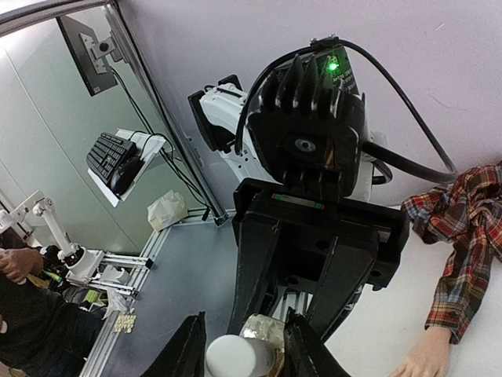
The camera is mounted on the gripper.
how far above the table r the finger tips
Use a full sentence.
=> To bring its tips level with the table, the hand must descend 18.1 inches.
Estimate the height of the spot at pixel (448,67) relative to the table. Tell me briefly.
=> The spot at pixel (448,67) is 14.1 inches above the table.
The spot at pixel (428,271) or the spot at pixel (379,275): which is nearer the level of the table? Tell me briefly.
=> The one that's lower is the spot at pixel (428,271).
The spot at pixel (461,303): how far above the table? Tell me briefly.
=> The spot at pixel (461,303) is 2.0 inches above the table.
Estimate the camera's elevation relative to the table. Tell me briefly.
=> The camera is 21.8 inches above the table.
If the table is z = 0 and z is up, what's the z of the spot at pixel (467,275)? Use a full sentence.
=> Relative to the table, the height of the spot at pixel (467,275) is 1.8 inches.
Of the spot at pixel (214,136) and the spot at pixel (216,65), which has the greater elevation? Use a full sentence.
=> Of the spot at pixel (214,136) and the spot at pixel (216,65), the spot at pixel (216,65) is higher.
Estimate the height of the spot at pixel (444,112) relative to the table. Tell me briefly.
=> The spot at pixel (444,112) is 9.8 inches above the table.
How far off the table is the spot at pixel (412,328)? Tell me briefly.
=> The spot at pixel (412,328) is 0.0 inches above the table.
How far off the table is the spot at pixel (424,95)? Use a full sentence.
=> Relative to the table, the height of the spot at pixel (424,95) is 11.7 inches.
